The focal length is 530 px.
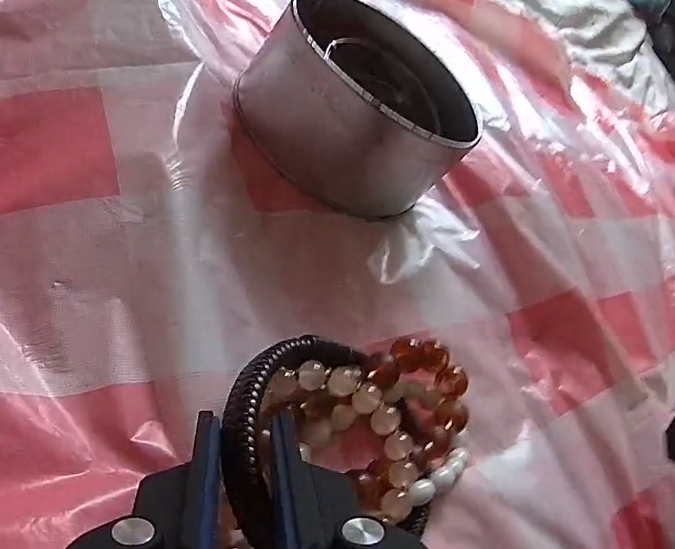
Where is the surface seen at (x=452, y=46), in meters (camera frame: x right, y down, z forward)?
(0.090, -0.166, 0.364)

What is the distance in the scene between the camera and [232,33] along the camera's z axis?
0.230 metres

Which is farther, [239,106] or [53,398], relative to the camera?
[239,106]

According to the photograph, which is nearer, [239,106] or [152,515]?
[152,515]

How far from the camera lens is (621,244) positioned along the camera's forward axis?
356 millimetres

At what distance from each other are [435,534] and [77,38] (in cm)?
21.7

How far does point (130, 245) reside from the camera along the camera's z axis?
0.147 metres

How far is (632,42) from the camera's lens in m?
0.880

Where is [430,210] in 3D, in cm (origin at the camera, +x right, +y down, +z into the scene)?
(4.4, -3.0, 24.7)

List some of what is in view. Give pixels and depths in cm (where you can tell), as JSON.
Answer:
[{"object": "round metal tin", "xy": [327, 137], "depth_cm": 19.0}, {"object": "dark braided bracelet", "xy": [294, 350]}]

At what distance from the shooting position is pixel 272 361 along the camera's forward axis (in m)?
0.140

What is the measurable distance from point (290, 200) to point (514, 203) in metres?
0.129

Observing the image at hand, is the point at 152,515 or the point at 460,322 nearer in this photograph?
the point at 152,515

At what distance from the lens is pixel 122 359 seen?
0.128 m

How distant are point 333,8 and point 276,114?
2.80 inches

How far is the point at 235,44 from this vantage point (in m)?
0.226

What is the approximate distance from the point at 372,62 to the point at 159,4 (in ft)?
0.339

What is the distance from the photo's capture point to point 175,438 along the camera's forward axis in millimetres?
125
